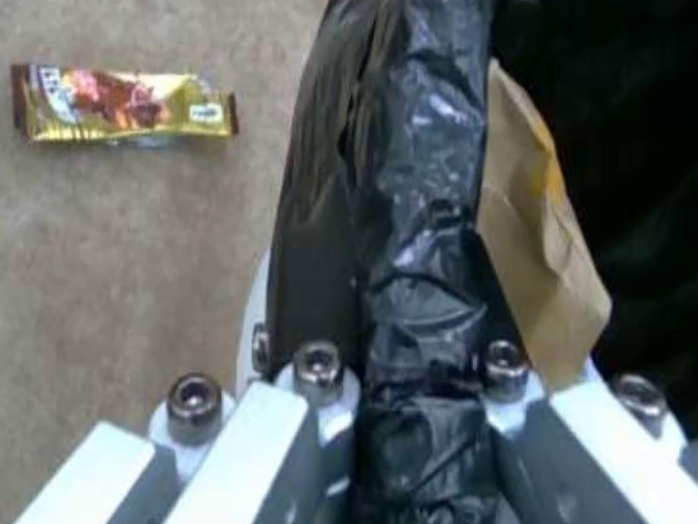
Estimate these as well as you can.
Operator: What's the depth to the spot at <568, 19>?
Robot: About 21.8 cm
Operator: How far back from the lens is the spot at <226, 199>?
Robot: About 59.9 cm
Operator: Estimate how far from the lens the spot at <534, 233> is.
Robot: About 20.3 cm
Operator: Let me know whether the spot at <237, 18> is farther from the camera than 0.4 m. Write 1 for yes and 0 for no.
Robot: 1
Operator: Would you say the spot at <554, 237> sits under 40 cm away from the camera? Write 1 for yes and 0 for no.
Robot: 1
